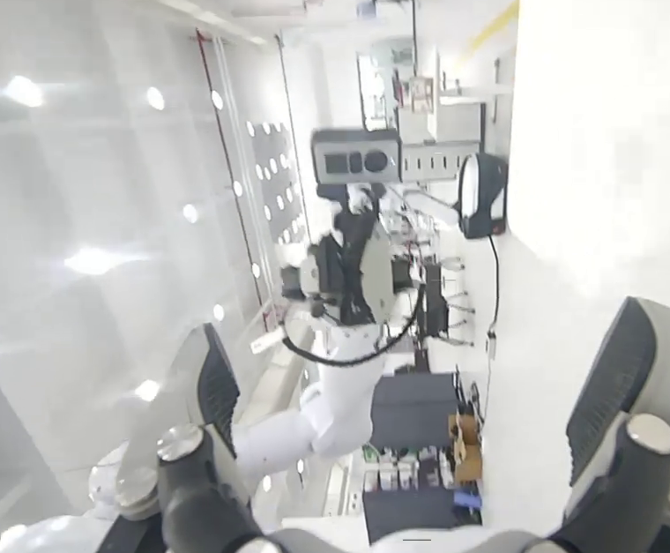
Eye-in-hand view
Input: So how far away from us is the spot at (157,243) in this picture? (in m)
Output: 6.04 m or so.
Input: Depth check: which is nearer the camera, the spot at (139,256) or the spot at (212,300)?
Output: Closer: the spot at (139,256)
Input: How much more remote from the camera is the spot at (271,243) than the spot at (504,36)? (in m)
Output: The spot at (271,243) is farther by 5.34 m.
